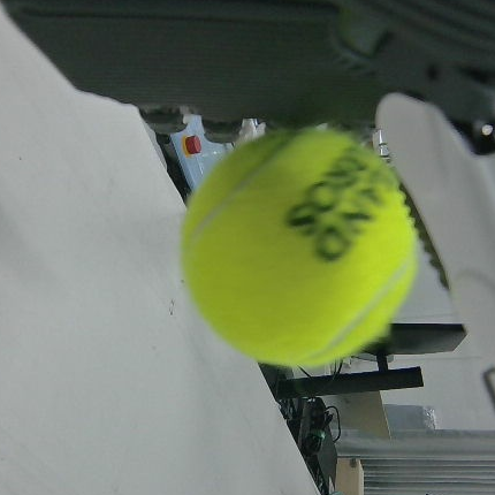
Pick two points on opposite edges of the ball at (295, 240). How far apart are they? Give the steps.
Actual size ~ 8.0 cm
Endpoints: (253, 139), (345, 357)
Size in the image = sqrt((345 - 253)**2 + (357 - 139)**2) = 237 px
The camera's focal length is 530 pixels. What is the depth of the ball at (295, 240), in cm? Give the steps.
Distance from the camera = focal length * actual size / size in the image = 530 * 8.0 / 237 = 17.9 cm
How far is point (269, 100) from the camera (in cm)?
11.0
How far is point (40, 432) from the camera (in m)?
0.392
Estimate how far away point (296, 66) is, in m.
0.101
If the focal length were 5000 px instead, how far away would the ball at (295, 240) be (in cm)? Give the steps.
Distance from the camera = focal length * actual size / size in the image = 5000 * 8.0 / 237 = 168.8 cm
